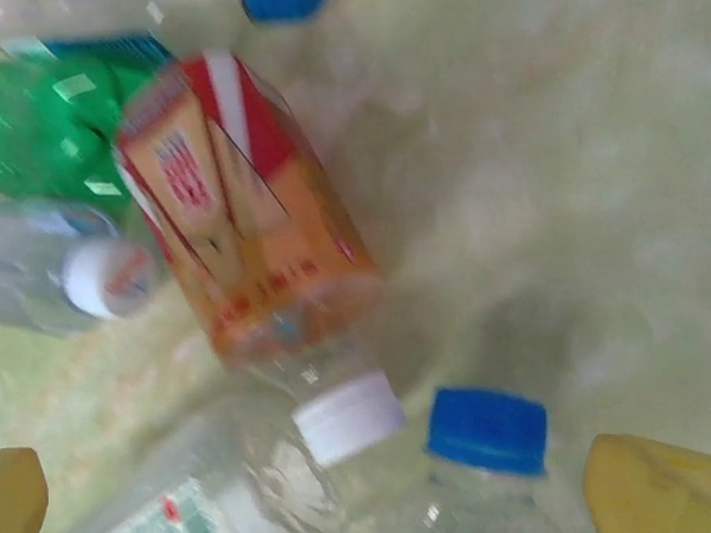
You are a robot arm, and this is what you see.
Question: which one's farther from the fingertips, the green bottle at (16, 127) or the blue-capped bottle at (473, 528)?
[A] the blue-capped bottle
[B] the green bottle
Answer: B

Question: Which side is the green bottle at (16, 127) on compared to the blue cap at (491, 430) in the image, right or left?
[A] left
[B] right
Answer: A

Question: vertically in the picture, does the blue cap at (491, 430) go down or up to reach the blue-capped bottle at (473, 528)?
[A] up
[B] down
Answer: B

